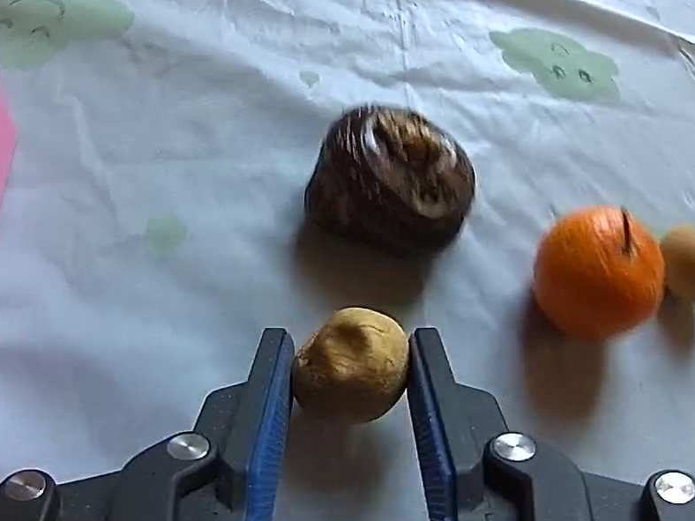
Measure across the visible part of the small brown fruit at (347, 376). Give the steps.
True size: about 2.4 cm
Edges: (339, 420), (362, 307)
Size in the image = sqrt((362 - 339)^2 + (420 - 307)^2) = 115 px
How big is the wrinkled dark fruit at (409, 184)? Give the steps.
True size: about 4.3 cm
Edges: (320, 153), (469, 206)
Size in the image = sqrt((469 - 320)^2 + (206 - 153)^2) = 158 px
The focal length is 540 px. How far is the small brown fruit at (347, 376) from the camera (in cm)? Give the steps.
Depth = focal length * true size / size in the image = 540 * 2.4 / 115 = 11.3 cm
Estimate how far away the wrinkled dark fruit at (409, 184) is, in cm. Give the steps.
Depth = focal length * true size / size in the image = 540 * 4.3 / 158 = 14.7 cm
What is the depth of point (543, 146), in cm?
19.1
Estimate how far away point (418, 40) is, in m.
0.21
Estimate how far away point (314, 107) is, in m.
0.18
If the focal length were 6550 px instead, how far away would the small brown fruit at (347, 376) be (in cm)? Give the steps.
Depth = focal length * true size / size in the image = 6550 * 2.4 / 115 = 136.7 cm
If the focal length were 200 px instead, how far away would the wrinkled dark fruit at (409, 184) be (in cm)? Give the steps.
Depth = focal length * true size / size in the image = 200 * 4.3 / 158 = 5.4 cm
